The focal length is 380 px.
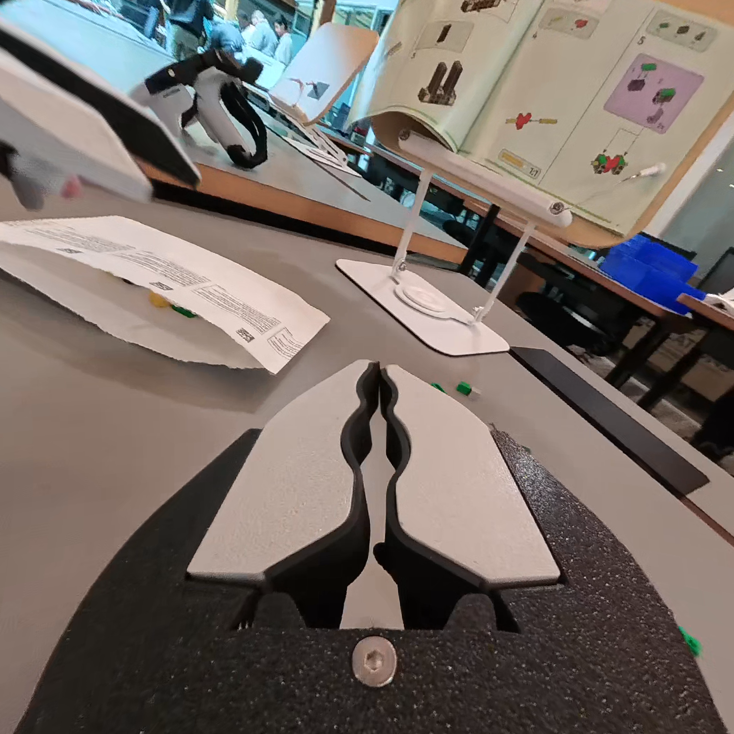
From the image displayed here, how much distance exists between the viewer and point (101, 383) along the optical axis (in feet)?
0.694

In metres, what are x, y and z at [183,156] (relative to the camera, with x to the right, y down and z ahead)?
(-0.072, -0.082, 0.163)

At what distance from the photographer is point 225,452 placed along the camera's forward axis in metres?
0.088

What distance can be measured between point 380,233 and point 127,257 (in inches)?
17.77

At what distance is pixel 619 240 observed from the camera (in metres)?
0.378

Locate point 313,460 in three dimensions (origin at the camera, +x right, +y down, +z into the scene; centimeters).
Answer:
(-1.2, 2.2, 8.5)

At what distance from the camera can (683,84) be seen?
35.6 cm

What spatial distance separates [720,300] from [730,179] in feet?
7.846

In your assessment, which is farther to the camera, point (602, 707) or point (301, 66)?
point (301, 66)

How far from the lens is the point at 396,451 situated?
0.323 ft

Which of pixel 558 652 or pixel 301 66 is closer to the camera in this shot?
pixel 558 652

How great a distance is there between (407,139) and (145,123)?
0.364 m

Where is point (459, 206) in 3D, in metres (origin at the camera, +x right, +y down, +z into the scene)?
(0.563, -0.937, 2.369)

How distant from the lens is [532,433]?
1.133ft

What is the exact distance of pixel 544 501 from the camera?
73 mm

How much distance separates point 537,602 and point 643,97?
1.573ft

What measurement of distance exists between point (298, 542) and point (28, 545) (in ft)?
0.436

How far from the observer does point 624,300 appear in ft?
5.050

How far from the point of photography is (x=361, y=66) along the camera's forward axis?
2.845 feet

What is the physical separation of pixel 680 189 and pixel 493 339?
12.628 feet
